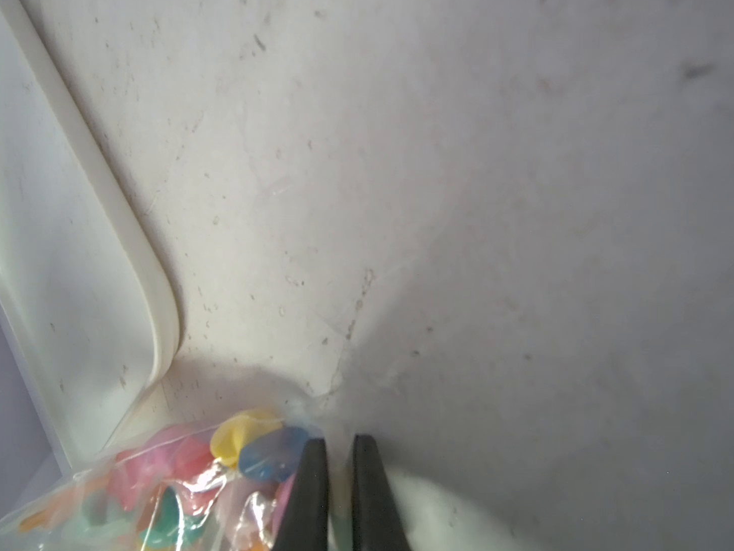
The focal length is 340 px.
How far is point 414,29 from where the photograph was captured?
0.066 m

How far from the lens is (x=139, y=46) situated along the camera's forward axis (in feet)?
0.368

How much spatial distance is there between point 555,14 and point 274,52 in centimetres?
6.2

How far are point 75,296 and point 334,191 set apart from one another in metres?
0.244

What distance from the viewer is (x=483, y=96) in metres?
0.063

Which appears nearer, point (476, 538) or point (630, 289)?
point (630, 289)

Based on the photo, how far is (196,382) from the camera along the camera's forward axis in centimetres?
15.5

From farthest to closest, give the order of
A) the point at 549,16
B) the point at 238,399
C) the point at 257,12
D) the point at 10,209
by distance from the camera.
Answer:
the point at 10,209, the point at 238,399, the point at 257,12, the point at 549,16

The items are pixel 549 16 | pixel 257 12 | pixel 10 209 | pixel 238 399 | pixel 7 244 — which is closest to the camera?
pixel 549 16

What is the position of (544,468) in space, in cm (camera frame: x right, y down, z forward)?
(3.7, 3.8, 7.6)

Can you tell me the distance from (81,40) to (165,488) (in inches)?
7.14

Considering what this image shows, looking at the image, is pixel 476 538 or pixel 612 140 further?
pixel 476 538

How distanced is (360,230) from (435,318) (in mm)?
26

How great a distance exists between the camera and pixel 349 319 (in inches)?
3.70

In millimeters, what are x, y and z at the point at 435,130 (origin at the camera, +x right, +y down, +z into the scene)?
(13, -27, 68)

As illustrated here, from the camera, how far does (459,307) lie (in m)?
0.076

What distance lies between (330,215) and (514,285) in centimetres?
4.5

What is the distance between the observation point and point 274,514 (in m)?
0.110

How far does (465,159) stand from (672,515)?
0.069 meters

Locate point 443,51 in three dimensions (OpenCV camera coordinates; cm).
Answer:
(1.4, -3.9, 6.4)

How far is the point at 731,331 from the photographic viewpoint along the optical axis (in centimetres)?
5.5

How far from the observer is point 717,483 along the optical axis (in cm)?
6.1

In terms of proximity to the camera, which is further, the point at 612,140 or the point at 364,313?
the point at 364,313
